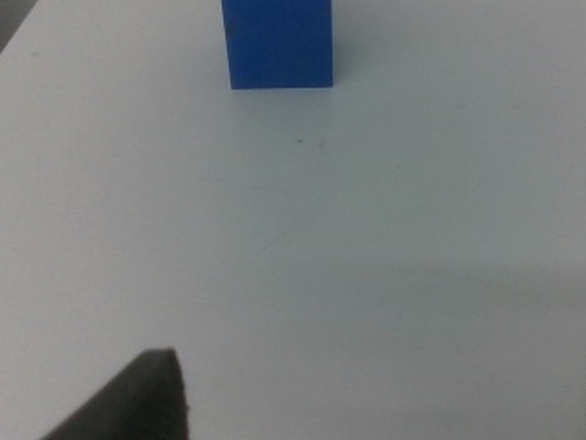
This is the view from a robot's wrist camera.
Q1. Compute the depth of point (497, 342) in camera coordinates.
Options: 26.9cm | 16.5cm | 6.1cm | 10.0cm
A1. 26.9cm

Q2. Say the depth of point (314, 439).
Options: 8.8cm | 14.8cm | 24.8cm
A2. 24.8cm

Q3. I need to know which is nearer the camera, point (132, 381) or point (124, 249).
Options: point (132, 381) | point (124, 249)
A3. point (132, 381)

Q4. How far does point (314, 439) sit from point (491, 78)?
Options: 46.7cm | 98.0cm | 22.2cm | 205.9cm
A4. 22.2cm

Q5. how far away is point (497, 342) from point (132, 381)
Options: 40.7cm | 18.8cm
A5. 18.8cm

Q6. point (493, 74) further from lens than point (403, 282)
Options: Yes | No
A6. Yes

Q7. Point (491, 78) is how far from the camera?
Options: 22.8cm | 7.6cm | 13.2cm | 39.4cm
A7. 39.4cm

